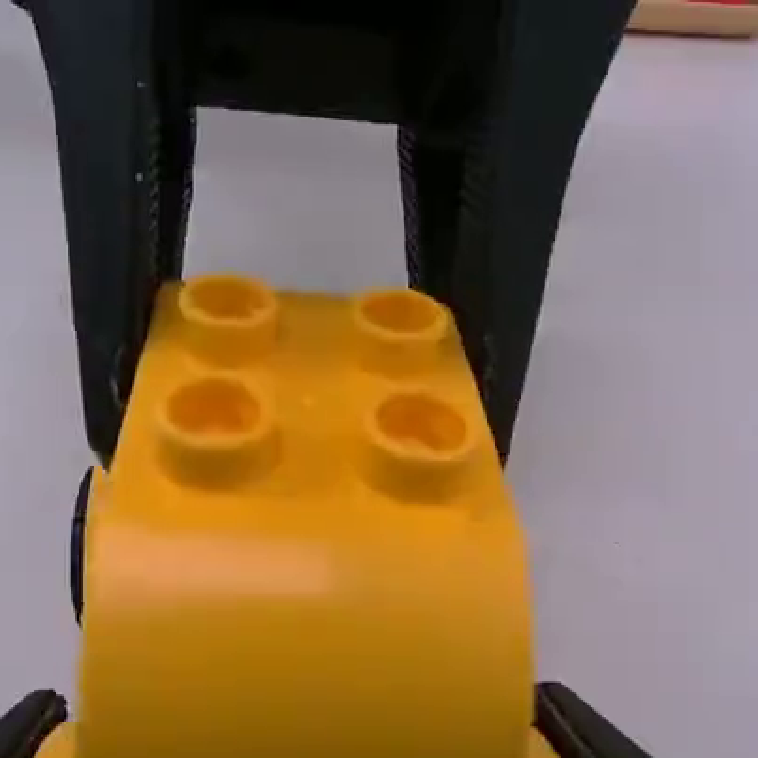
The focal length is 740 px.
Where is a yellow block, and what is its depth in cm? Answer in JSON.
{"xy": [307, 653], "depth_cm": 5.2}
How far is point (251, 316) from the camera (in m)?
0.076
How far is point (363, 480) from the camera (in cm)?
6.1
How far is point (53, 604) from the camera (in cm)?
12.5
